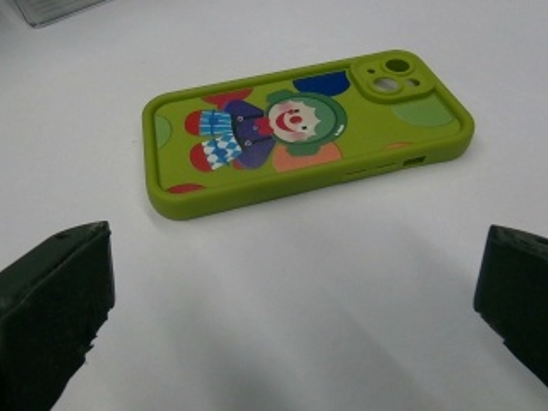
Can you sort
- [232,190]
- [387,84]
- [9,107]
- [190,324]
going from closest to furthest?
[190,324], [232,190], [387,84], [9,107]

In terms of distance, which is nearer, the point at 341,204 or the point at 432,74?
the point at 341,204

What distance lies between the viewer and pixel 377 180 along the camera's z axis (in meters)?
0.170

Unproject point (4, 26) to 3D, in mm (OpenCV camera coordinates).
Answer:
(-207, -138, 274)

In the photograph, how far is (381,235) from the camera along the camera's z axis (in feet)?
0.501

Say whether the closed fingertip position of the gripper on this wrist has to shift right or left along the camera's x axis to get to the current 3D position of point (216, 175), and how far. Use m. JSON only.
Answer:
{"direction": "left", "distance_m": 0.028}

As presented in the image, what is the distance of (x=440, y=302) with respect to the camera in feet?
0.444

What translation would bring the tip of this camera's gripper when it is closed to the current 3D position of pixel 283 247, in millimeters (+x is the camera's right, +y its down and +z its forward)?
(0, 10, 38)

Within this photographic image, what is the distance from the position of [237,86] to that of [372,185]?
88 mm

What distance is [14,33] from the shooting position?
0.268 m

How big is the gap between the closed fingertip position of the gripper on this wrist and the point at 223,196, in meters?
0.050

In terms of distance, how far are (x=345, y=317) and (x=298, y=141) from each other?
8.0cm

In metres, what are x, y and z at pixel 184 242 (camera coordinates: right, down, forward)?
(-0.038, 0.015, 0.154)

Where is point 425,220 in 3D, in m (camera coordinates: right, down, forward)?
(0.062, 0.006, 0.156)

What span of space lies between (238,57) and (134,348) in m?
0.180

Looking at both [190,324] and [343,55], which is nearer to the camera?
[190,324]

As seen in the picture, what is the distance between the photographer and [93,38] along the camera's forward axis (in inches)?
10.11

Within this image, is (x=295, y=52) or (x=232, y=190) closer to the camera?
(x=232, y=190)

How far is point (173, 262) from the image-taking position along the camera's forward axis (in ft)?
0.487

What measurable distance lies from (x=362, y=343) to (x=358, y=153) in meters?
0.080

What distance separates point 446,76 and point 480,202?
0.297ft

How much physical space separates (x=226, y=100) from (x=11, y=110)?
0.439ft

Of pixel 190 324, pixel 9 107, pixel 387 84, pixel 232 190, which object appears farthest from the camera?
pixel 9 107

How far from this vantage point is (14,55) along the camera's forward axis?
0.249 metres

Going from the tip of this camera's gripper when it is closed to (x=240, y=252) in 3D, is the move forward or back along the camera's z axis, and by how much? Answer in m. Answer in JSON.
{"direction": "forward", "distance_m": 0.037}

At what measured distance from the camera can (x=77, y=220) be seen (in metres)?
0.163

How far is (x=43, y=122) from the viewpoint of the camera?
20.5cm
